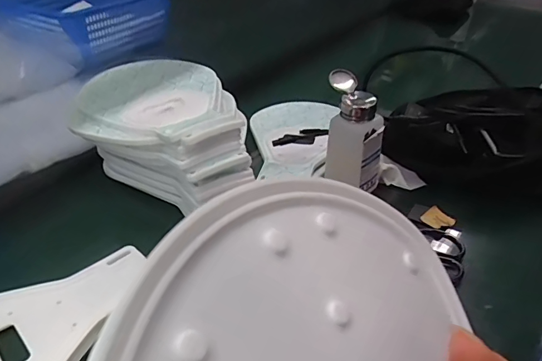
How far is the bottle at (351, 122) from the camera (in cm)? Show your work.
Endpoints: (350, 71), (345, 183)
True size: about 13.6 cm
Size in the image = sqrt((350 - 345)^2 + (183 - 71)^2) = 112 px
Focal length: about 420 px
Distance = focal length * true size / size in the image = 420 * 13.6 / 112 = 51.0 cm
